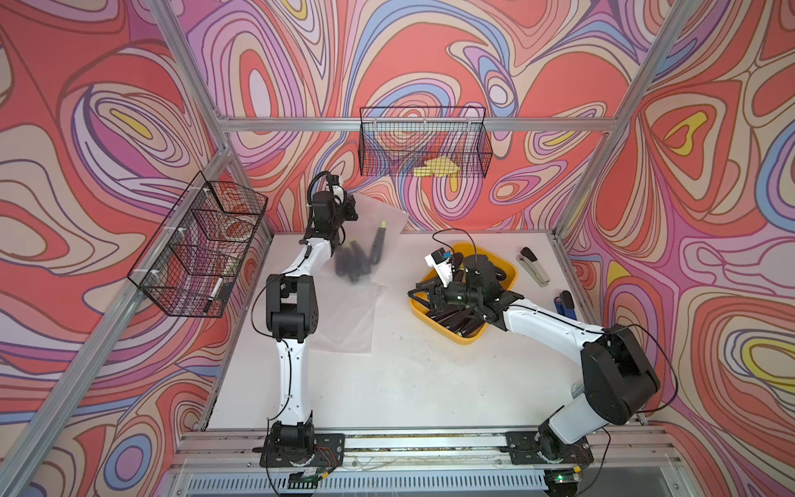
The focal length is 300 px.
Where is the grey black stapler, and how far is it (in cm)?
(526, 259), 110.4 cm
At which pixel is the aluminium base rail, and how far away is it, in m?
(197, 453), 0.758 m
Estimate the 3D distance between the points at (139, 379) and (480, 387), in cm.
81.7
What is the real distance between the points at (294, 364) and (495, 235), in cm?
93.1
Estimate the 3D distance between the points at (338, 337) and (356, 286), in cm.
19.8
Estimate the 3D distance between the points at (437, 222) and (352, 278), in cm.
42.8
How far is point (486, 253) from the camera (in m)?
1.071
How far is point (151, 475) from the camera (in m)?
0.676
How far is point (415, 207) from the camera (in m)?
1.182
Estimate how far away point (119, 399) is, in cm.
60.3
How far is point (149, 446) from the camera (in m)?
0.672
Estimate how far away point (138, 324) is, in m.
0.648
